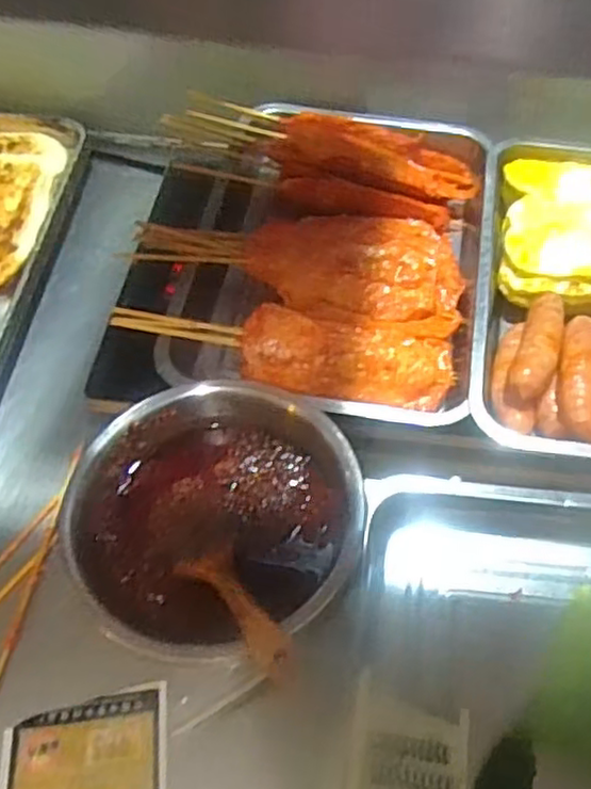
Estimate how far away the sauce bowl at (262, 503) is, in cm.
50.0
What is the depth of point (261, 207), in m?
0.615
